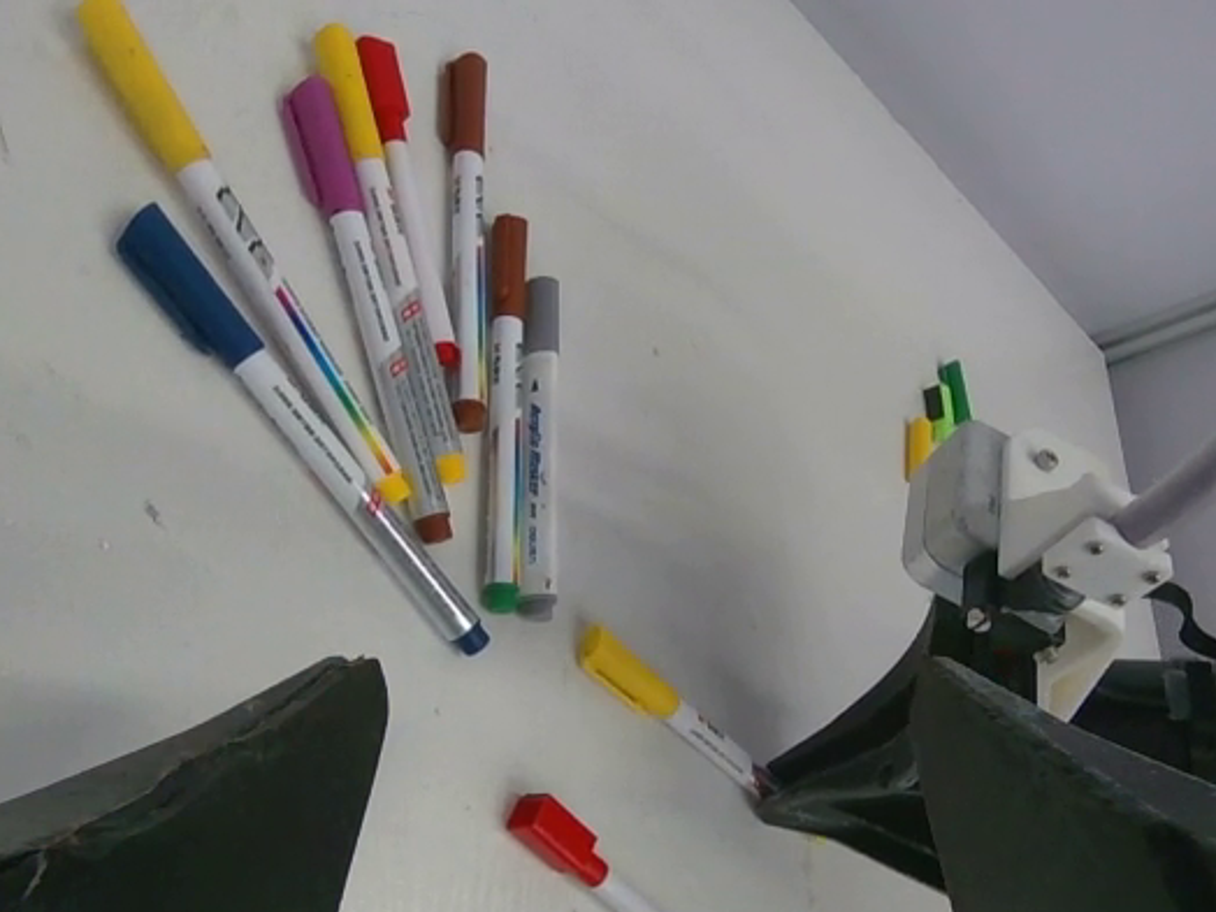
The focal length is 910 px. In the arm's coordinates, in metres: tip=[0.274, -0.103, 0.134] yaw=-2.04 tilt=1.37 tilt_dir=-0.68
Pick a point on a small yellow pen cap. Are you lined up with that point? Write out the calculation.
Small yellow pen cap: at (117, 45)
Going straight down, the gripper lands at: (303, 765)
Error right in the image ≈ -0.086 m
Error up in the image ≈ 0.163 m
Image right, in the arm's axes = (cos(yaw), sin(yaw)) = (cos(-2.04), sin(-2.04)) = (-0.452, -0.892)
Image up, in the arm's axes = (-sin(yaw), cos(yaw)) = (0.892, -0.452)
Move = error right × image right + error up × image up = -0.086 × (-0.452, -0.892) + 0.163 × (0.892, -0.452) = (0.184, 0.003) m
Target = tip + move = (0.274, -0.103) + (0.184, 0.003) = (0.458, -0.100) m
Distance to move = √(0.184² + 0.003²) = 0.184 m
Lined up (within 0.02 m)? 0.184 ≥ 0.02, so no
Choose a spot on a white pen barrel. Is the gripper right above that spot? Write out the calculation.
White pen barrel: at (627, 903)
Going straight down, the gripper lands at: (303, 765)
Error right in the image ≈ 0.111 m
Error up in the image ≈ -0.027 m
Image right, in the arm's axes = (cos(yaw), sin(yaw)) = (cos(-2.04), sin(-2.04)) = (-0.452, -0.892)
Image up, in the arm's axes = (-sin(yaw), cos(yaw)) = (0.892, -0.452)
Move = error right × image right + error up × image up = 0.111 × (-0.452, -0.892) + (-0.027) × (0.892, -0.452) = (-0.074, -0.087) m
Target = tip + move = (0.274, -0.103) + (-0.074, -0.087) = (0.200, -0.190) m
Distance to move = √((-0.074)² + (-0.087)²) = 0.114 m
Lined up (within 0.02 m)? 0.114 ≥ 0.02, so no
